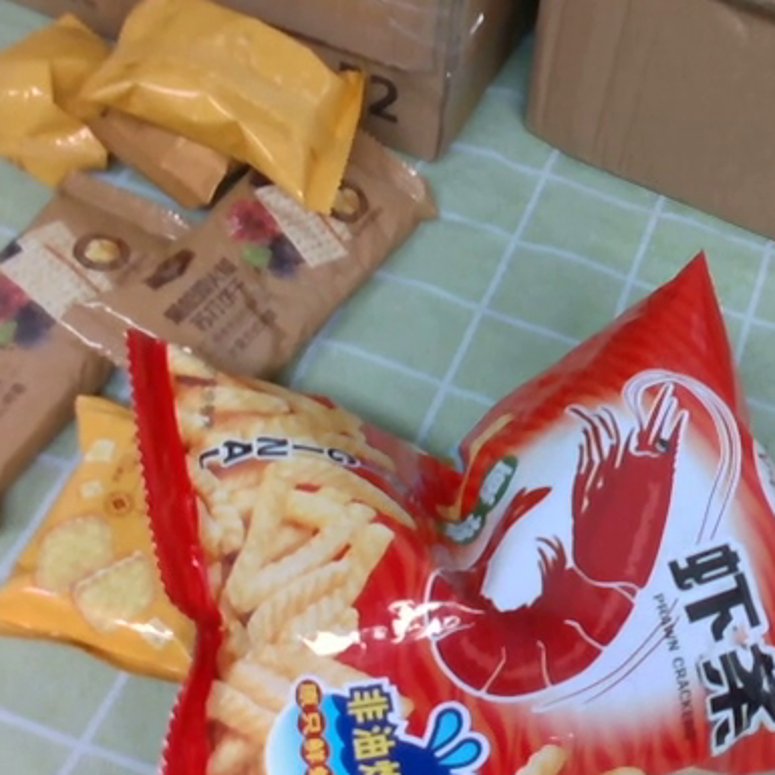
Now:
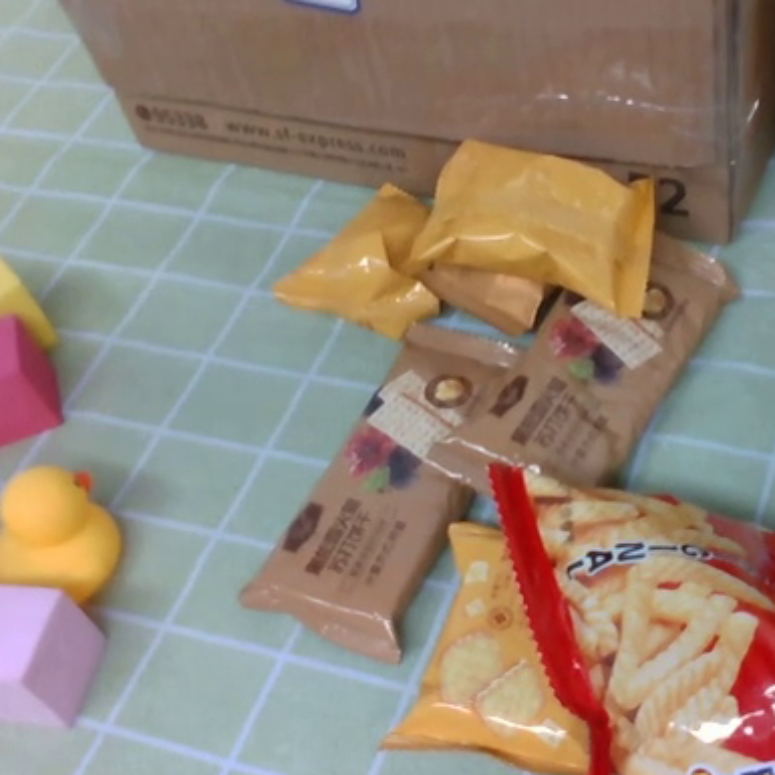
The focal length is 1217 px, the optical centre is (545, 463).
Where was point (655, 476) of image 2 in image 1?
[318, 382]
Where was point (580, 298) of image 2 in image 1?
[267, 182]
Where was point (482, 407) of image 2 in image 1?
[136, 276]
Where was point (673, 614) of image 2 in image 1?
[307, 518]
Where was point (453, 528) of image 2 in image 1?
[82, 400]
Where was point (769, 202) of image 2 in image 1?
[481, 129]
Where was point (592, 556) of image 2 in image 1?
[230, 446]
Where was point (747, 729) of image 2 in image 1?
[364, 643]
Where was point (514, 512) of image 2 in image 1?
[150, 388]
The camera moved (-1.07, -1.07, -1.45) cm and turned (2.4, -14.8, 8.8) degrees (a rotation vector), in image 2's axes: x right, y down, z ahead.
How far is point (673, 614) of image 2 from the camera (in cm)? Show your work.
Same point in image 1: (307, 518)
Lens distortion: small
Without the rotation = (307, 518) rotated by (-2.4, 14.8, -8.8) degrees = (638, 579)
Shift in x = 638 - 673 = -35 px
Pixels from centre = 638 - 545 = 93 px
Depth = (focal length * move right - pixels from centre * move ahead) / shift = (1217 * (-1.07) - 93 * (-1.45)) / (-35) = (-1302.19 - (-134.85)) / (-35) = -1167.34 / (-35) = 33.4 cm
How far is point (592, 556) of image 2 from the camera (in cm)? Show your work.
Same point in image 1: (230, 446)
Lens distortion: small
Without the rotation = (230, 446) rotated by (-2.4, 14.8, -8.8) degrees = (555, 520)
Shift in x = 555 - 592 = -37 px
Pixels from centre = 555 - 545 = 10 px
Depth = (focal length * move right - pixels from centre * move ahead) / shift = (1217 * (-1.07) - 10 * (-1.45)) / (-37) = (-1302.19 - (-14.5)) / (-37) = -1287.69 / (-37) = 34.8 cm
